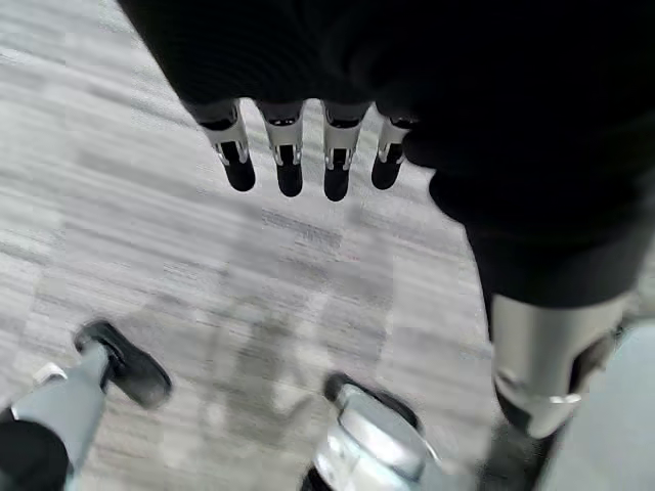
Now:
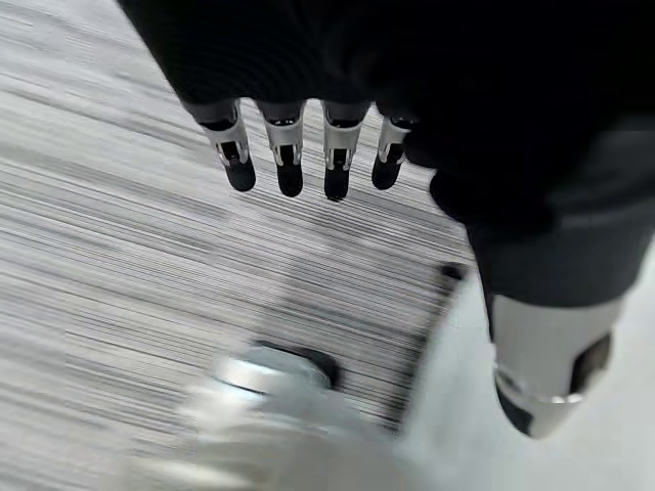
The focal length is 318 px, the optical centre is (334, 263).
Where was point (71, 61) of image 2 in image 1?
hidden
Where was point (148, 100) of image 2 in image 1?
hidden
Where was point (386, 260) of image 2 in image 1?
hidden
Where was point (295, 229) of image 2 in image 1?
[401, 250]
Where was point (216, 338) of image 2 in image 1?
[321, 355]
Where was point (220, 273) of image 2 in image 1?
[326, 293]
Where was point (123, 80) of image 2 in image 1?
hidden
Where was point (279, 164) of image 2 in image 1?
on the gripper
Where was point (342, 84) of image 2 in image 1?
on the gripper
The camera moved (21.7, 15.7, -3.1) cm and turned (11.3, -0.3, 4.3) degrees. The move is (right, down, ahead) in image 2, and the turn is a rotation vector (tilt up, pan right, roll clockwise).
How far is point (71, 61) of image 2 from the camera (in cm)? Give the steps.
Same point in image 1: hidden, so can't triangulate
Estimated depth: about 65.5 cm
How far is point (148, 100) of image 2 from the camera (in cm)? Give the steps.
Same point in image 1: hidden, so can't triangulate
Estimated depth: about 65.9 cm
